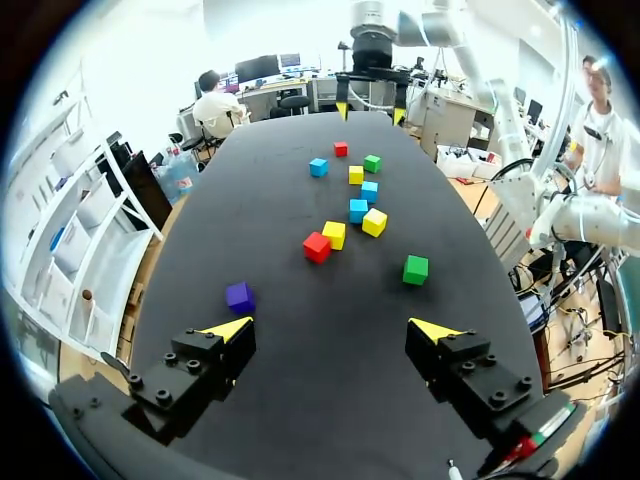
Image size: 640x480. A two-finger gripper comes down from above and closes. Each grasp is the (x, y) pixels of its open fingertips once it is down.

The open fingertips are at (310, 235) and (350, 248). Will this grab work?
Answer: Yes

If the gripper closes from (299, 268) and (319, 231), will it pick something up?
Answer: Yes

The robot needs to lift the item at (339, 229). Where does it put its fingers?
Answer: [[303, 258], [347, 231]]

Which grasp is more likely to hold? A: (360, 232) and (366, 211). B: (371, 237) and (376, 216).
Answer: B

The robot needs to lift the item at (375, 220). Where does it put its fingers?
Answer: [[353, 232], [388, 218]]

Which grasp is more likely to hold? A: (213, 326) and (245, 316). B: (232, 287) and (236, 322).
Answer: B

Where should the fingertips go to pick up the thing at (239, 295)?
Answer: [[226, 306], [259, 295]]

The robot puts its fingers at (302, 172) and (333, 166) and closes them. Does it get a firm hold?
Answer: Yes

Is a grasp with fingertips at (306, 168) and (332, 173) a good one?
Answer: Yes

